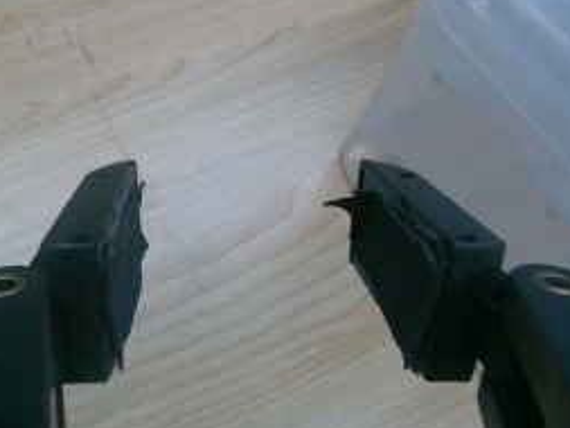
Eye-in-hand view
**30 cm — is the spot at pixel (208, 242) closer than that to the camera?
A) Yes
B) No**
A

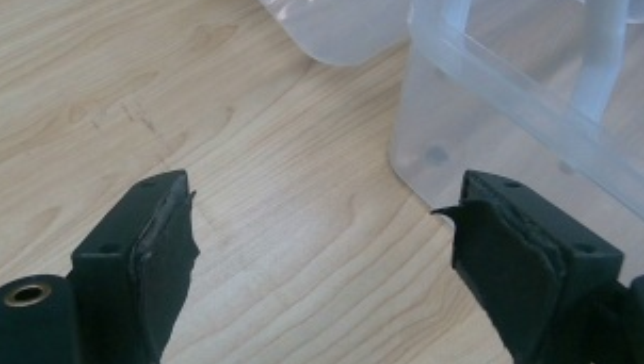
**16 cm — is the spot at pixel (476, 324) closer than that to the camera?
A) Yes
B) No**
B

